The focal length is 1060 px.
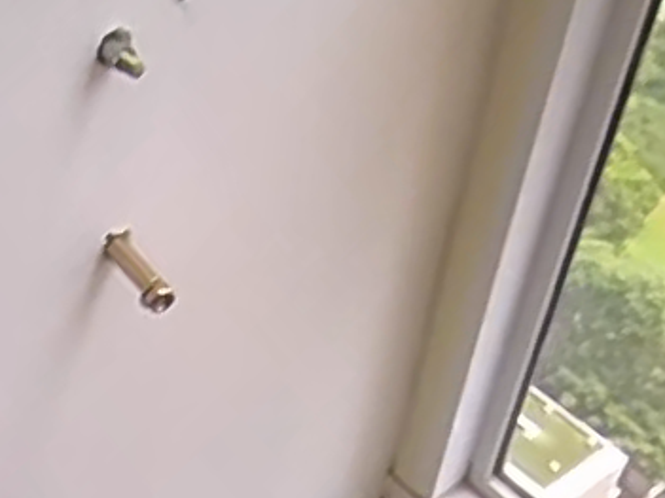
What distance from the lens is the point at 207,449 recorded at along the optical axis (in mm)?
939

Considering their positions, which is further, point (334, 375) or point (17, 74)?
point (334, 375)

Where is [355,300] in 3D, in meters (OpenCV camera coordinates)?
(0.018, 0.044, 0.919)

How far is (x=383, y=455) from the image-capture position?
1023mm

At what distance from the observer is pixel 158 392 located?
838 millimetres

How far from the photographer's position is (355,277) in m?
0.911

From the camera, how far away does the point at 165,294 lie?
591 millimetres

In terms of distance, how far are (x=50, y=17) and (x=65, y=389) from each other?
296 millimetres

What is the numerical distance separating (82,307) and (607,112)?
0.397 meters

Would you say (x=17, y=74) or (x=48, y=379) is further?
(x=48, y=379)

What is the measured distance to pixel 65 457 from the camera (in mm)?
766

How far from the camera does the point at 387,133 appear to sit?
33.18 inches

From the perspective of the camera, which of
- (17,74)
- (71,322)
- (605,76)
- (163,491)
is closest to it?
(17,74)

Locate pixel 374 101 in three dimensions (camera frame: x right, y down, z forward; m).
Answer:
(0.030, -0.112, 0.831)

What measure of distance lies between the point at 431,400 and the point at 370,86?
12.47 inches

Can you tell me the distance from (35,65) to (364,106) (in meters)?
0.348

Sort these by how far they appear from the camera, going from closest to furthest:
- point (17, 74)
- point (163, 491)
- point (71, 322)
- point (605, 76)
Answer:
point (17, 74), point (71, 322), point (605, 76), point (163, 491)

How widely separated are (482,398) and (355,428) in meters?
0.116

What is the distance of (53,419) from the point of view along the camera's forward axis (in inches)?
28.74

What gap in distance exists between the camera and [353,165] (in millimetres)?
866

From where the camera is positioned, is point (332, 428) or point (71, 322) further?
point (332, 428)

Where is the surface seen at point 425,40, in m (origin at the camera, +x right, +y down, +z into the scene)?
(0.064, -0.149, 0.789)

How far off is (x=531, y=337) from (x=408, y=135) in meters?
0.247
